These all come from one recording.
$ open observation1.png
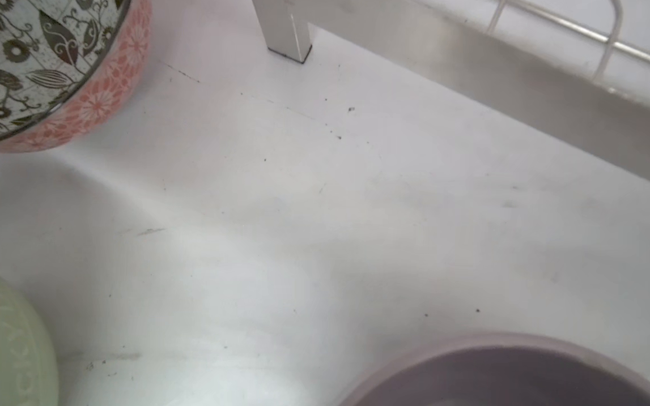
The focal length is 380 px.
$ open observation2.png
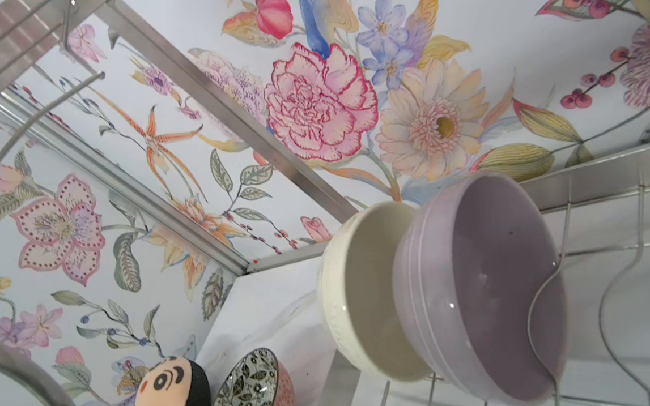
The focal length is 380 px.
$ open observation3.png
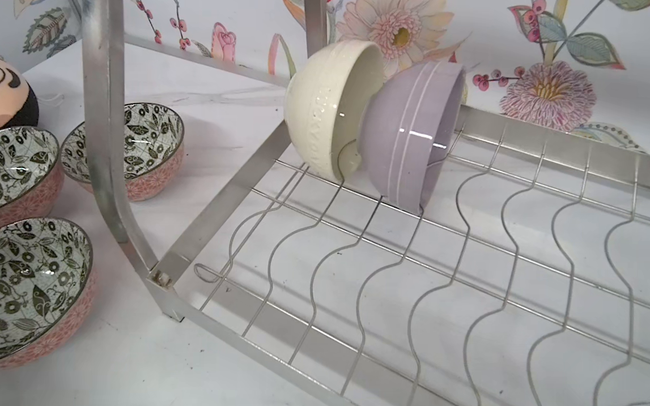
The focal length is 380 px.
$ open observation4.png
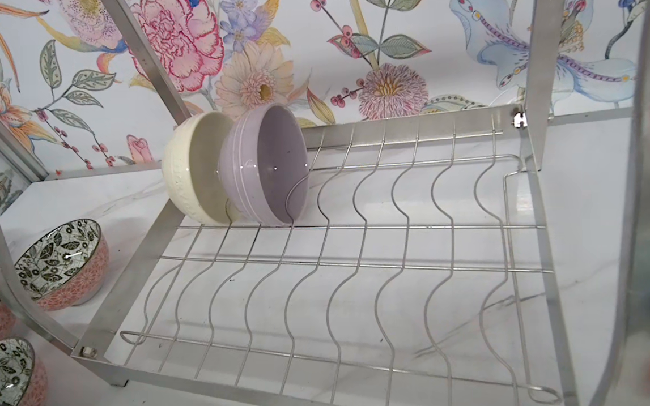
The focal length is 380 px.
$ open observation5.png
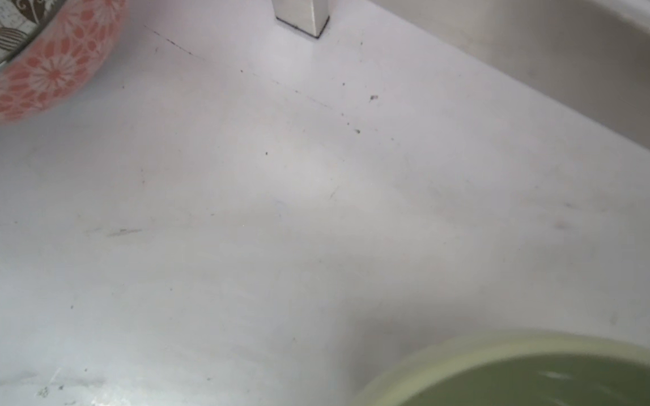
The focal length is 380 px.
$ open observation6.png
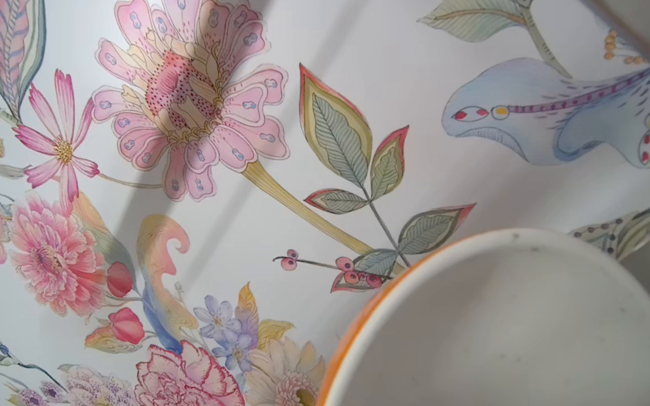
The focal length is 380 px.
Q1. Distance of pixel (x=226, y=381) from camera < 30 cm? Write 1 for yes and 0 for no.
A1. 0

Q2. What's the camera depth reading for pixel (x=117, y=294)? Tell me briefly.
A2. The distance between the lens and pixel (x=117, y=294) is 36.0 cm.

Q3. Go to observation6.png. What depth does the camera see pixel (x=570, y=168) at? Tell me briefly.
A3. In camera coordinates, pixel (x=570, y=168) has a depth of 24.5 cm.

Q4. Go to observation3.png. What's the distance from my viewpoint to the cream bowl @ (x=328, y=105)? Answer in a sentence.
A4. The z-distance from the camera to the cream bowl @ (x=328, y=105) is 28.8 cm.

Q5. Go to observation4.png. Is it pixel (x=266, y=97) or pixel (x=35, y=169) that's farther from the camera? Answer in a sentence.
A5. Between pixel (x=266, y=97) and pixel (x=35, y=169), the more distant from the lens is pixel (x=35, y=169).

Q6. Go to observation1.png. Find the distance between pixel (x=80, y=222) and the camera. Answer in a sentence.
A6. The estimated depth of pixel (x=80, y=222) from the camera is 17.7 cm.

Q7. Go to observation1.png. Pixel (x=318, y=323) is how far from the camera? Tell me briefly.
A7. Along the camera's viewing axis, pixel (x=318, y=323) is 16.0 cm out.

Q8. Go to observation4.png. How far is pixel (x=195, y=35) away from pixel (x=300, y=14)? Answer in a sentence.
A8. The vector from pixel (x=195, y=35) to pixel (x=300, y=14) has a length of 15.2 cm.

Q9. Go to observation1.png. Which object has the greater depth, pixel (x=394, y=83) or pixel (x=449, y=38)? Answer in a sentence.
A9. Of the pair pixel (x=394, y=83) and pixel (x=449, y=38), the one farther out is pixel (x=394, y=83).

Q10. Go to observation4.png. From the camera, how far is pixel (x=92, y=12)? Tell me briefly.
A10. The camera sees pixel (x=92, y=12) at a depth of 52.8 cm.

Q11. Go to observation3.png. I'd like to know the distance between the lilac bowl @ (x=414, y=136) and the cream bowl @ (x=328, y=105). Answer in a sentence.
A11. The vector from the lilac bowl @ (x=414, y=136) to the cream bowl @ (x=328, y=105) has a length of 6.8 cm.

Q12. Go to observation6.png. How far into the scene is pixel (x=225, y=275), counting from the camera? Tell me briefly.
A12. The distance from the camera to pixel (x=225, y=275) is 32.8 cm.

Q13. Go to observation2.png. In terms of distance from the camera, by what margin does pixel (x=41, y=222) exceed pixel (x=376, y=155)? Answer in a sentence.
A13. The depth of pixel (x=41, y=222) minus the depth of pixel (x=376, y=155) comes out to 17.9 cm.

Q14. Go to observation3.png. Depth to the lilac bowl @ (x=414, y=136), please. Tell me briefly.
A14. The depth of the lilac bowl @ (x=414, y=136) is 26.5 cm.

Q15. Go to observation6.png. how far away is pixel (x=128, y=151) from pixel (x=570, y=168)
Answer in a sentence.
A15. The segment joining pixel (x=570, y=168) and pixel (x=128, y=151) has a length of 31.7 cm.

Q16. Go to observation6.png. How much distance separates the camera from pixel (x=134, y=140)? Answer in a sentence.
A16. From where the picture was taken, pixel (x=134, y=140) is about 29.8 cm away.

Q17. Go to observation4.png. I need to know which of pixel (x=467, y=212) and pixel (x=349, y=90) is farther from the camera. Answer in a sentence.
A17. Of the two, pixel (x=467, y=212) and pixel (x=349, y=90), the farther is pixel (x=349, y=90).

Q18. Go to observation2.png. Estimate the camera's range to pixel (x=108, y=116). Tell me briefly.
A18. The distance between the lens and pixel (x=108, y=116) is 58.6 cm.

